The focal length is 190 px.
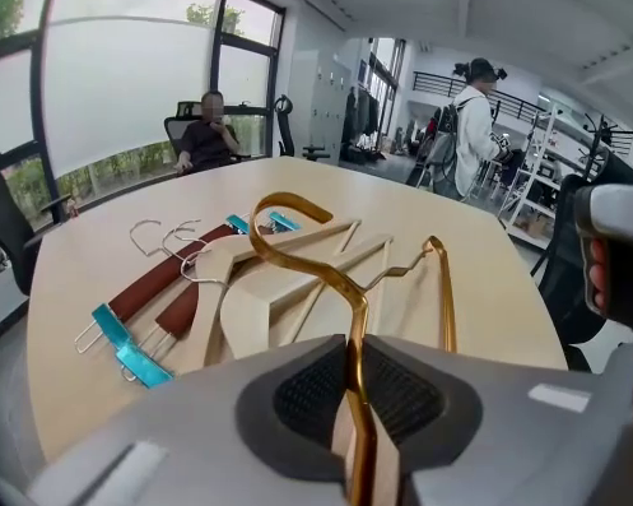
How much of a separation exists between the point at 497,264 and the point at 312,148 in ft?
6.798

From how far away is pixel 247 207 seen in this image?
0.397 m

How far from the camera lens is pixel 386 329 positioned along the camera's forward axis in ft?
0.608

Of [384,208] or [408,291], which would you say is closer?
[408,291]

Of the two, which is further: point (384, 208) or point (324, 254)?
point (384, 208)

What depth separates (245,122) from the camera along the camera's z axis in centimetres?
215.3

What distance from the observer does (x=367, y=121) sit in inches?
117.86

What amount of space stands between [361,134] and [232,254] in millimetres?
3791

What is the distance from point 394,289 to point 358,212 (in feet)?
0.768

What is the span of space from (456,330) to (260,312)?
0.704 ft

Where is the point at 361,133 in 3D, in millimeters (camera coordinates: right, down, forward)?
(774, -2238, 3095)

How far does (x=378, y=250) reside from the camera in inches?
11.71

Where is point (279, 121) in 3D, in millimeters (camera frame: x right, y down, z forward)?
(-361, -1141, 1477)

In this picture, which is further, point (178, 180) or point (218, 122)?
point (218, 122)

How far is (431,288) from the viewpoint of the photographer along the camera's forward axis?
0.769 feet

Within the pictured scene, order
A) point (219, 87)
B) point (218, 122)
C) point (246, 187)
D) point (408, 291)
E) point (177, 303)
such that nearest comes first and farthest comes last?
point (177, 303) < point (408, 291) < point (246, 187) < point (218, 122) < point (219, 87)

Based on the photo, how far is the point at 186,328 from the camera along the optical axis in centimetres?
17.5

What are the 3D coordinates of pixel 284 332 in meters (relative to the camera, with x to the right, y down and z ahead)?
(-0.031, 0.073, 0.174)

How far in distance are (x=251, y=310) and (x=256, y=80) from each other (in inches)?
112.95

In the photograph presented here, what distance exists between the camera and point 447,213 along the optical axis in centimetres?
47.5

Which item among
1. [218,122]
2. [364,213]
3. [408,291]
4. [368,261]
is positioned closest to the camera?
[408,291]

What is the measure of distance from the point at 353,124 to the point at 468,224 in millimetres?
3322

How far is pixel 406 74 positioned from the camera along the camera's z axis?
383.5 cm
